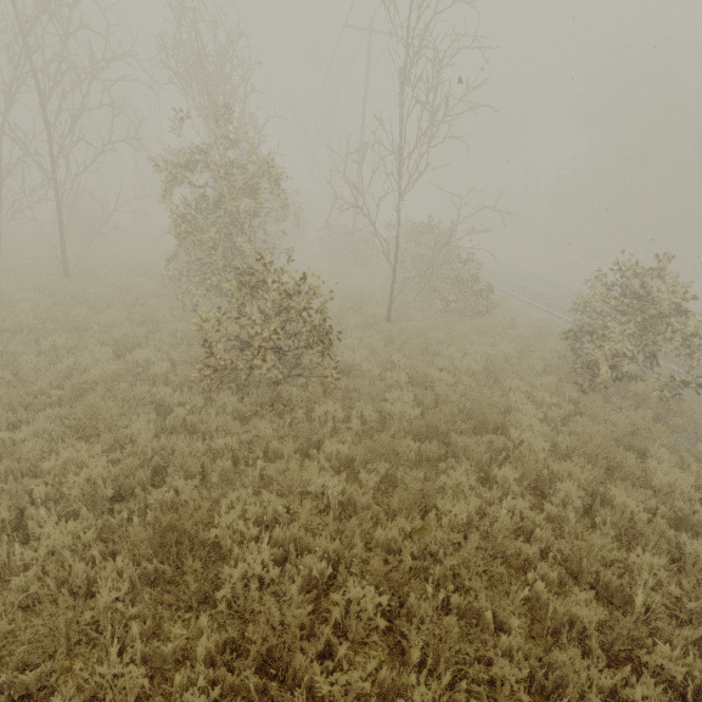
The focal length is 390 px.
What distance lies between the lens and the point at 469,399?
27.0 ft

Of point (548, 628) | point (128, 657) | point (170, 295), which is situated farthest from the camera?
point (170, 295)

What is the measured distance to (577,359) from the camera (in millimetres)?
9270

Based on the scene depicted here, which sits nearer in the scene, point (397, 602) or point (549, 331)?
point (397, 602)

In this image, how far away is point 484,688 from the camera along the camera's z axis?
3342mm

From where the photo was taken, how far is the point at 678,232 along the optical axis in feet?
85.9

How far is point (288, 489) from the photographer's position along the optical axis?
5266mm

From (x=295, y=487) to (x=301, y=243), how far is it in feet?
75.4

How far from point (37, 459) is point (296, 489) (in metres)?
3.39

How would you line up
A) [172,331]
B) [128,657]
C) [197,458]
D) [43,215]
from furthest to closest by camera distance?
[43,215] > [172,331] > [197,458] > [128,657]

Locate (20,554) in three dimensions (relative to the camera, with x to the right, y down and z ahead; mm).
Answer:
(-3226, 1985, 3937)

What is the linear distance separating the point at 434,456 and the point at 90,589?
186 inches

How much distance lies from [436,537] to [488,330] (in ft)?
29.6

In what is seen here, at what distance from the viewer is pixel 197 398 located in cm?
691

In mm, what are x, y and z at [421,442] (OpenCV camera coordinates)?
(1286, 1650, 7004)

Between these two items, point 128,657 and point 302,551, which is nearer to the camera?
point 128,657

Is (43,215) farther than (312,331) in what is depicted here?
Yes

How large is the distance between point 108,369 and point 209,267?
4.32 metres

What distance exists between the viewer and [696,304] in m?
21.8

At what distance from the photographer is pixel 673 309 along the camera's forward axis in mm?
8556

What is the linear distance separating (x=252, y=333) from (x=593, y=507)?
586 cm

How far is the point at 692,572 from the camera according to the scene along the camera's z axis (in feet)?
15.2
